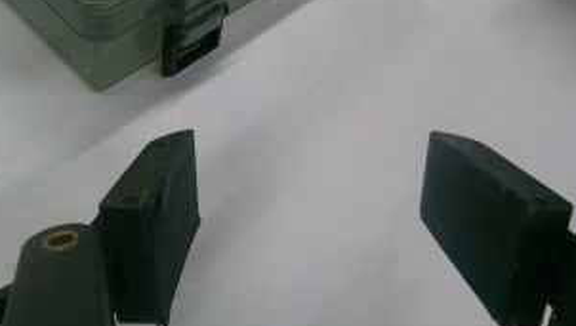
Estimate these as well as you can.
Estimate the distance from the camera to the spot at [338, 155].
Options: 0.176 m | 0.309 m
0.176 m
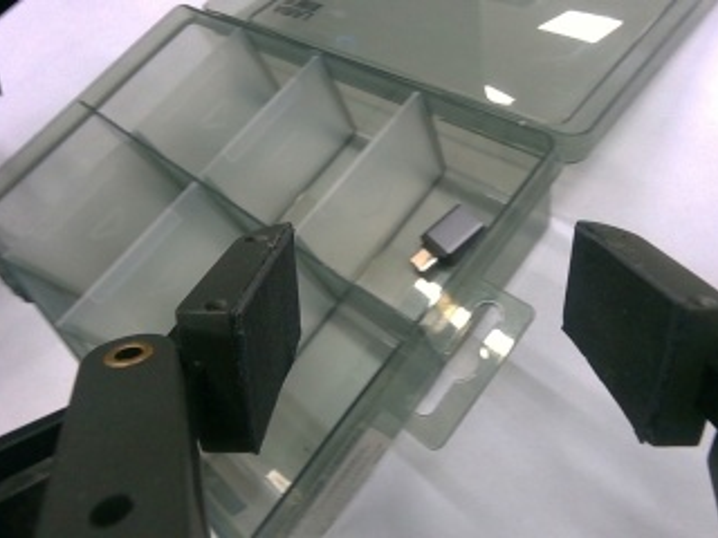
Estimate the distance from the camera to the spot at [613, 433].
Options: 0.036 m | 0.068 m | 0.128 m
0.128 m
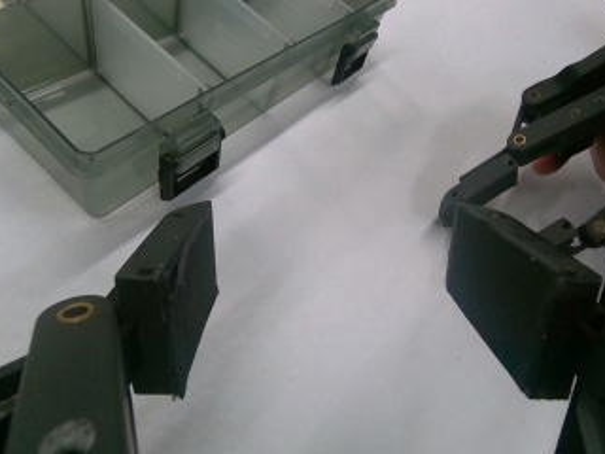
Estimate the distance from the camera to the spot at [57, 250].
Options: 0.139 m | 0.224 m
0.139 m
